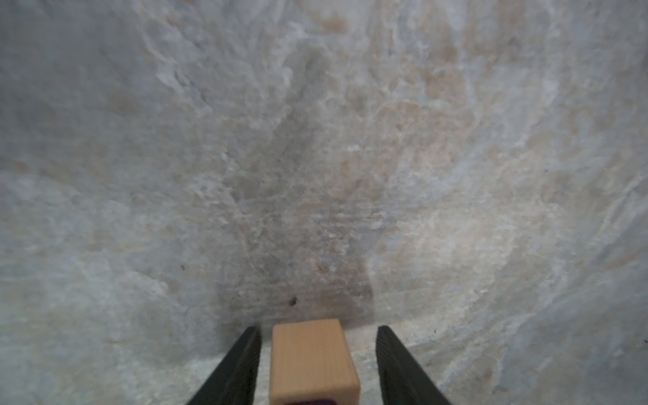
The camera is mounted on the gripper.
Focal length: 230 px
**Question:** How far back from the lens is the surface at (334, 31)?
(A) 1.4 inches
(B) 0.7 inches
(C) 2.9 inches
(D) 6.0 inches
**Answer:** C

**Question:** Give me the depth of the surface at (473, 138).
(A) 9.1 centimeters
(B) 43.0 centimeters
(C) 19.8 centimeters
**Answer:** A

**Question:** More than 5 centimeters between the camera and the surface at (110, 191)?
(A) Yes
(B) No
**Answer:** A

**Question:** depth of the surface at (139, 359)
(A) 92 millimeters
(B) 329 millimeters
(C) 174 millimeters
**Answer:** A

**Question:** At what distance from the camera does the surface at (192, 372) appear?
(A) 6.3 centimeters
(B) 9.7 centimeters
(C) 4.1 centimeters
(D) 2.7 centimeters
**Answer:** B

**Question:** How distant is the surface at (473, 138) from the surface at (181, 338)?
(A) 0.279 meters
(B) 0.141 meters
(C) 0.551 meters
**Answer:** B

